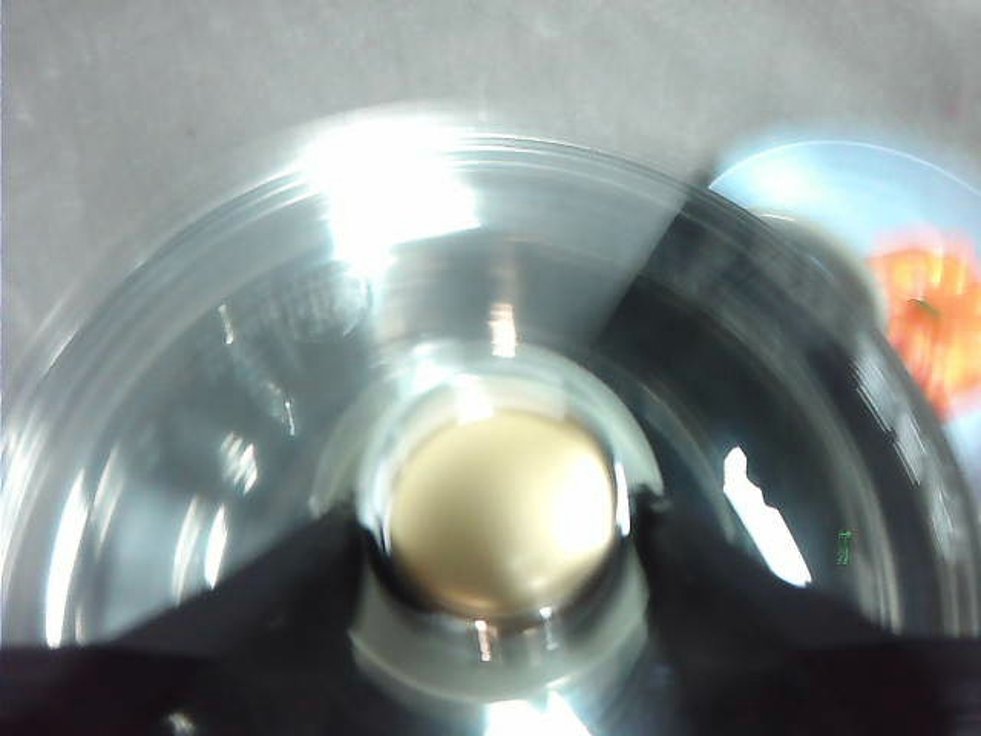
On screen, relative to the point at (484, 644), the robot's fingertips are higher.
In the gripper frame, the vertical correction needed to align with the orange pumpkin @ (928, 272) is 0.5 cm up.
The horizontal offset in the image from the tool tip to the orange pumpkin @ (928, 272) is 18.4 cm right.
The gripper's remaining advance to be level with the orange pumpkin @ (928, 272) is 18.3 cm.
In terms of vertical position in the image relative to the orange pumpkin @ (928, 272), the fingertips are further down.
